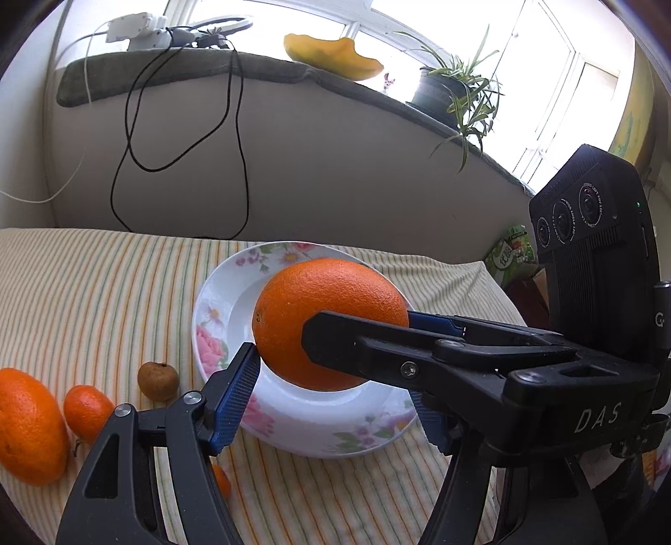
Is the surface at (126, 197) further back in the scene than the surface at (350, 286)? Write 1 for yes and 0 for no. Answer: 1
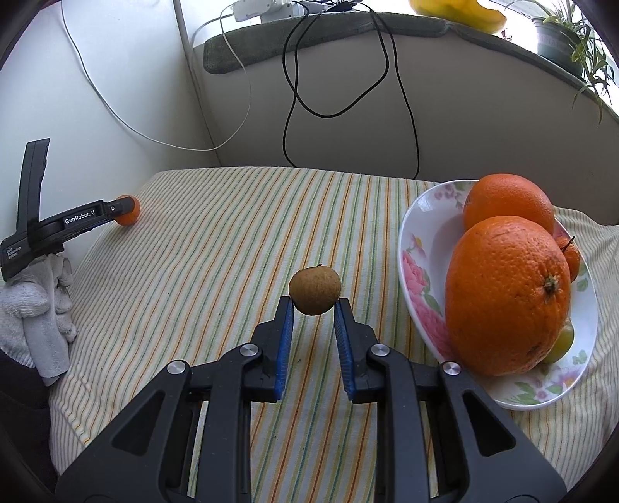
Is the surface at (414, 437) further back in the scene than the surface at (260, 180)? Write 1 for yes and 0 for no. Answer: 0
